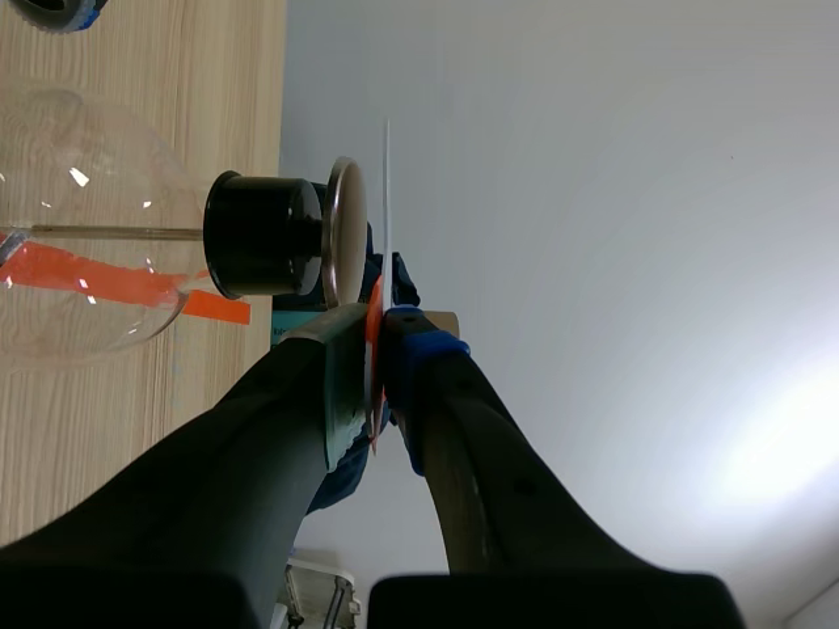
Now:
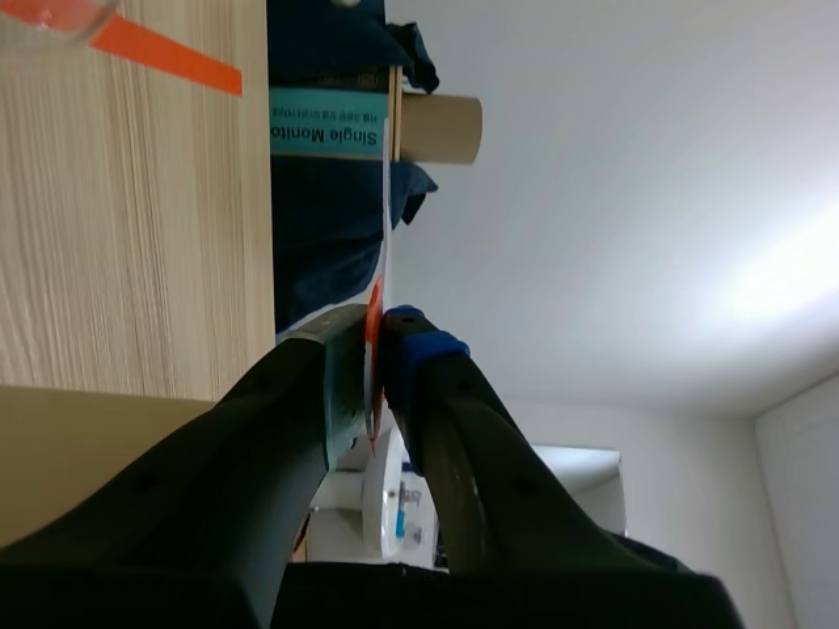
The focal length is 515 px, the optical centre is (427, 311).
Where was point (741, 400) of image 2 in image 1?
[767, 599]
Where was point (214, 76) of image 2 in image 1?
[228, 312]
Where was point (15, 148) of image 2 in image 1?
[66, 392]
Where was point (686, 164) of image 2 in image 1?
[652, 356]
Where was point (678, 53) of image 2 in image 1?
[626, 265]
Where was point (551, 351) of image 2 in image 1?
hidden
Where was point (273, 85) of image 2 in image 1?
[274, 311]
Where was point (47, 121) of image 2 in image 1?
[95, 367]
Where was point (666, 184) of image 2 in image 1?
[638, 374]
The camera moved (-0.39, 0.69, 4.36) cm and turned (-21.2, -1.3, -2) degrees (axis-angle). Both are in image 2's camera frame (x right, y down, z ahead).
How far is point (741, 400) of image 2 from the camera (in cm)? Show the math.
Match in image 1: (767, 599)
Lens distortion: small
Corrected for the turn = (767, 599) rotated by (21.2, 1.3, 2) degrees = (735, 396)
Disparity in x = 735 - 741 = -6 px, too small to triangulate
Depth ~ 217.1 cm
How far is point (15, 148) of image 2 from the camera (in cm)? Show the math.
Match in image 1: (66, 392)
Lens distortion: too large to triangulate
Depth ~ 20.4 cm
